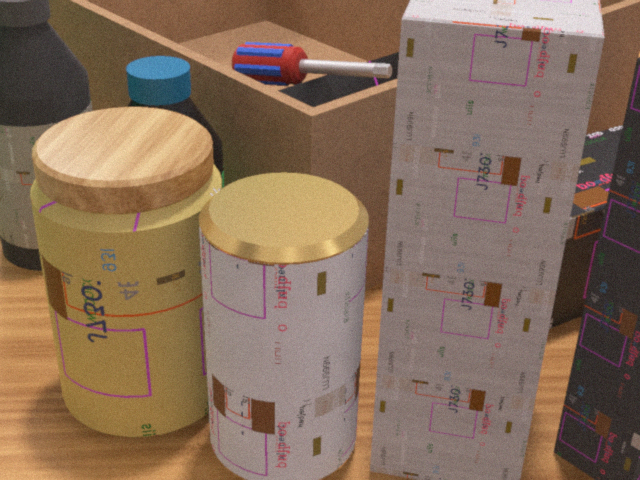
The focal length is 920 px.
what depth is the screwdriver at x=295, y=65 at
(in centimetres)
~63.1 centimeters
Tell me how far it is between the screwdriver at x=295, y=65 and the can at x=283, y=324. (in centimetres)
~32.1 centimeters
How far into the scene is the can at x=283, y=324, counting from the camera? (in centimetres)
~34.7 centimeters
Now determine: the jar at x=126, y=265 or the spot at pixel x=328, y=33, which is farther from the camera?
The spot at pixel x=328, y=33
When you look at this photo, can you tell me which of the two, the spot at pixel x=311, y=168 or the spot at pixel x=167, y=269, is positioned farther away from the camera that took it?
The spot at pixel x=311, y=168
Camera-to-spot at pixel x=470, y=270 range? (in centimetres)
~34.2 centimeters
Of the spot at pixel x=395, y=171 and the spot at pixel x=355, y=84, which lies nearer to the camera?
The spot at pixel x=395, y=171
